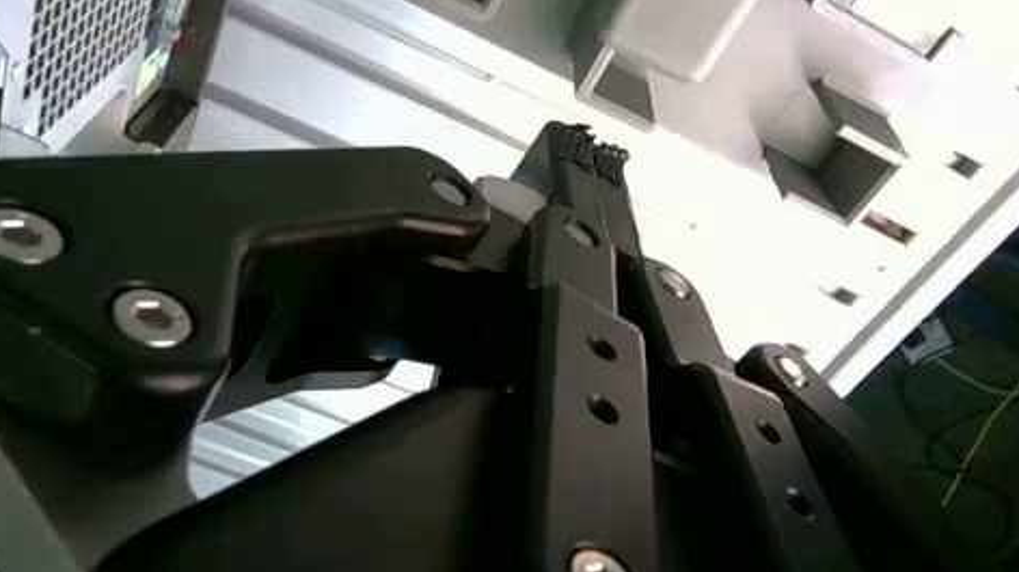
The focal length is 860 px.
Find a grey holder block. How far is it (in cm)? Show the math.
Pixel: (868, 156)
Endpoints: (802, 199), (871, 109)
Apparent span = sqrt((871 - 802)^2 + (199 - 109)^2) = 113 px
Physical span: about 4.4 cm
Depth = focal length * physical span / apparent span = 860 * 4.4 / 113 = 33.5 cm
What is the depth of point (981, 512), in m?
1.692
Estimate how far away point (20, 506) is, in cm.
7.0
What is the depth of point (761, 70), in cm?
34.2
